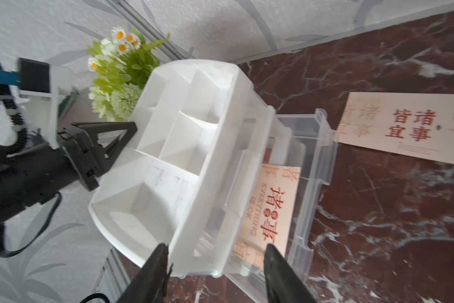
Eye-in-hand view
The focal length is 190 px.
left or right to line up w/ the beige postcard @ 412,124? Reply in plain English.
Looks like right.
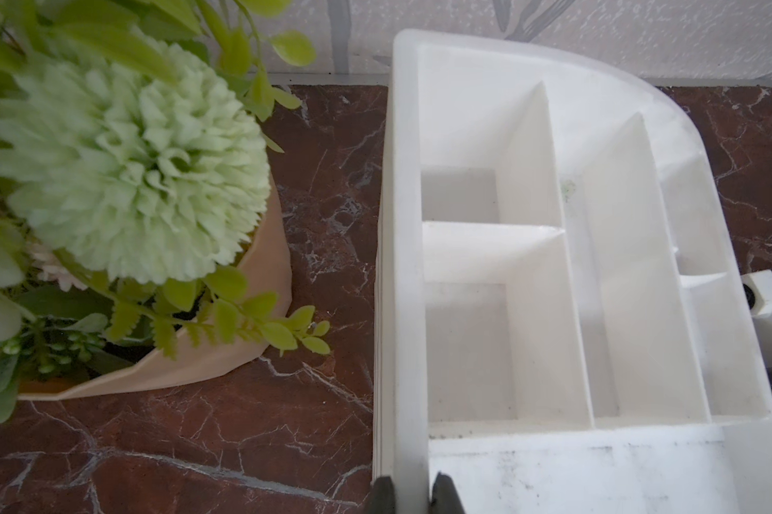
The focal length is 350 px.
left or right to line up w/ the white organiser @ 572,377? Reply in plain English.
Looks like right.
